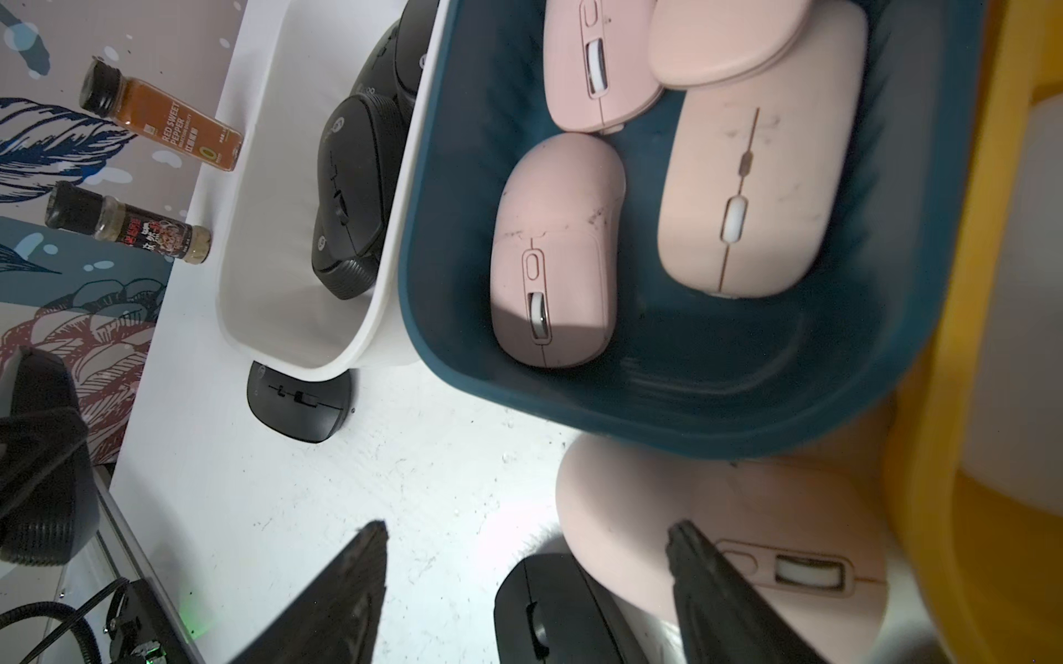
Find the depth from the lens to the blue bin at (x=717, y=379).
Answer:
14.7 centimetres
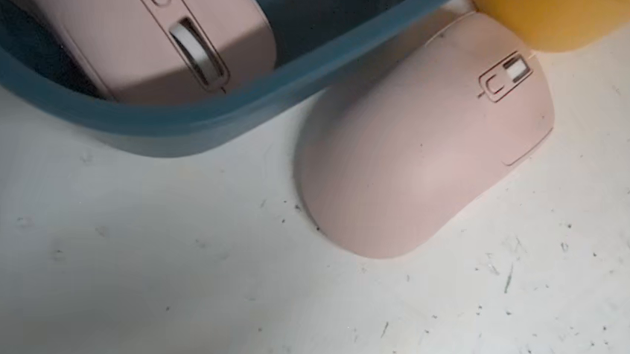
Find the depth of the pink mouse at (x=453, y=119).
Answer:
17.0 centimetres
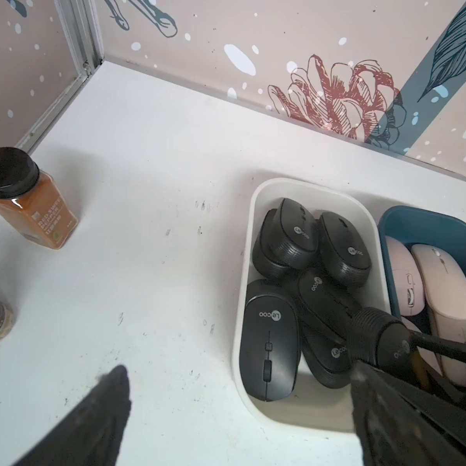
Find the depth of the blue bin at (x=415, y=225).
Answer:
37.5 centimetres
